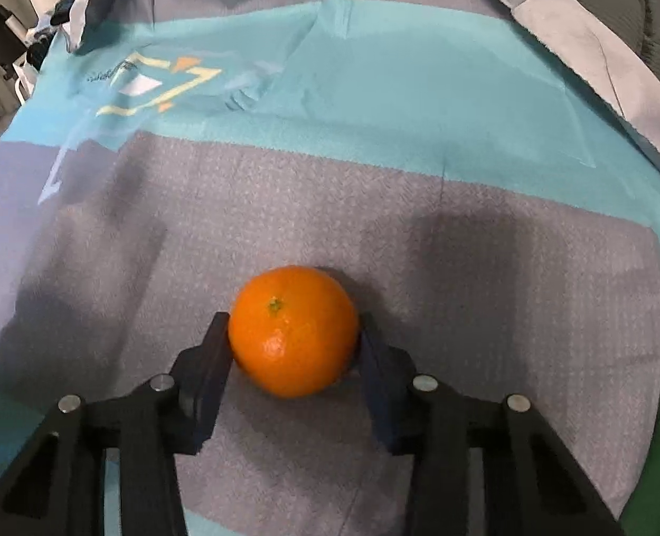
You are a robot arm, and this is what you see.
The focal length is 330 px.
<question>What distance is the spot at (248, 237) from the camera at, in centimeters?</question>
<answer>Roughly 13.9 cm.</answer>
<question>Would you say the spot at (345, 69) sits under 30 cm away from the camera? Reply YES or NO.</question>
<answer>YES.</answer>
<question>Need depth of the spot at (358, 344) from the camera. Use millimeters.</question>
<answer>Around 109 mm.</answer>
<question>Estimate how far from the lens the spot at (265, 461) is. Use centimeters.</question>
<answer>10.8 cm or so.</answer>
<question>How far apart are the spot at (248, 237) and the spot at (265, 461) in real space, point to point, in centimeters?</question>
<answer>About 9.5 cm, straight-line.</answer>
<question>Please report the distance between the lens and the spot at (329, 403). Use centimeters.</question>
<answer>Close to 11.6 cm.</answer>
